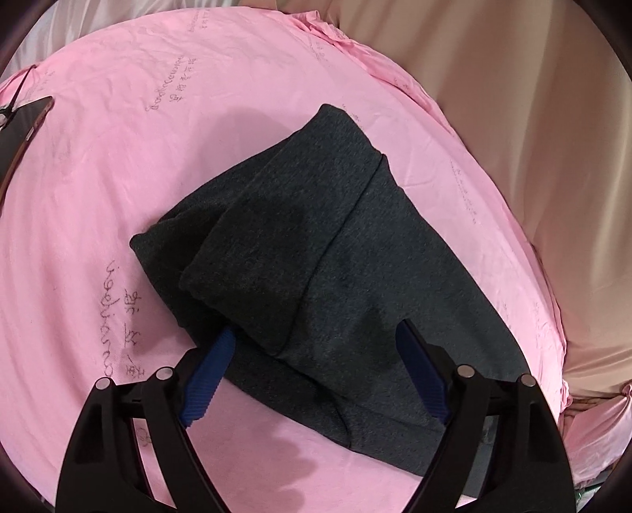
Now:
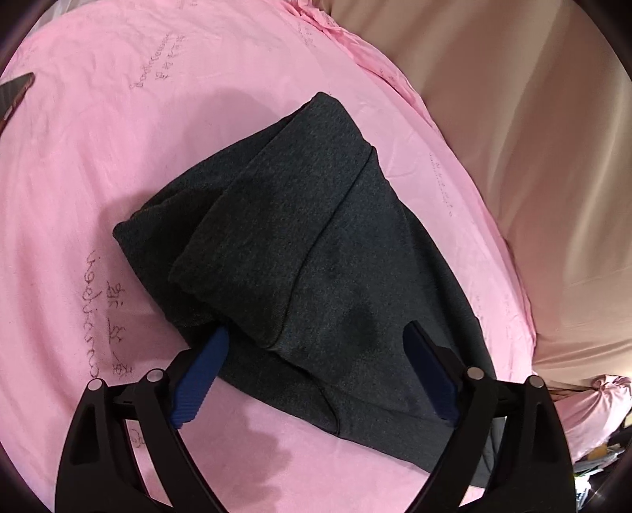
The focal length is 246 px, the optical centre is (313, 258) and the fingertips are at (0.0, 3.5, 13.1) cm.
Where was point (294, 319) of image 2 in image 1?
[302, 328]
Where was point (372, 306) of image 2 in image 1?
[387, 315]
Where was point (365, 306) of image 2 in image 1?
[380, 316]
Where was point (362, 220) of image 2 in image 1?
[375, 229]
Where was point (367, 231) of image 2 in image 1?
[381, 239]
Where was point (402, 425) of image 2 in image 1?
[419, 439]
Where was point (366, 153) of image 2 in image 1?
[376, 161]
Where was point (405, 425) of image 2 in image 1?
[422, 439]
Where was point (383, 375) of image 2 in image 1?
[398, 387]
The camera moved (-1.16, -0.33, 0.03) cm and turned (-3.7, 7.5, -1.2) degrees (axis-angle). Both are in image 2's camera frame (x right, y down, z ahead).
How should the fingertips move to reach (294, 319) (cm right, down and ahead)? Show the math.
Same point in image 1: (302, 328)
Lens distortion: small
Without the rotation = (302, 328) rotated by (3.7, -7.5, 1.2) degrees = (268, 311)
Parallax in x = 268 - 294 = -26 px
Pixels from centre = 268 - 313 = -45 px
Depth = (focal length × move right - pixels from centre × move ahead) / parallax = (246 × (-1.16) - (-45) × 0.03) / (-26) = (-285.36 - (-1.35)) / (-26) = -284.01 / (-26) = 10.9 cm
Right of the camera = (x - centre x) × depth / focal length = (294 - 313) × 10.9 / 246 = -0.8 cm
Down from the camera = (y - centre y) × depth / focal length = (319 - 258) × 10.9 / 246 = 2.7 cm
From the fingertips = (right, down, depth) - fingertips = (-0.8, 2.7, 10.9) - (0.0, 3.5, 13.1) = (-0.8, -0.8, -2.2) cm
Is that point where the fingertips would close? maybe
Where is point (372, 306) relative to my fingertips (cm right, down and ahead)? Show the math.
Same point in image 1: (387, 315)
Lens distortion: small
Without the rotation = (387, 315) rotated by (3.7, -7.5, 1.2) degrees = (351, 298)
Parallax in x = 351 - 372 = -21 px
Pixels from centre = 351 - 313 = 38 px
Depth = (focal length × move right - pixels from centre × move ahead) / parallax = (246 × (-1.16) - 38 × 0.03) / (-21) = (-285.36 - 1.14) / (-21) = -286.5 / (-21) = 13.6 cm
Right of the camera = (x - centre x) × depth / focal length = (372 - 313) × 13.6 / 246 = 3.3 cm
Down from the camera = (y - centre y) × depth / focal length = (306 - 258) × 13.6 / 246 = 2.7 cm
From the fingertips = (right, down, depth) - fingertips = (3.3, 2.7, 13.6) - (0.0, 3.5, 13.1) = (3.3, -0.8, 0.5) cm
Is that point where the fingertips would close? maybe
